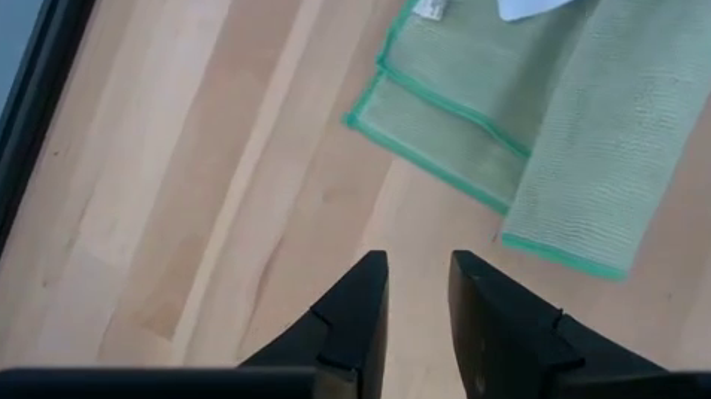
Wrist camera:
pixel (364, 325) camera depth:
7.1 cm.
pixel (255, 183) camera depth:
31.8 cm.
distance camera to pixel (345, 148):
30.6 cm.
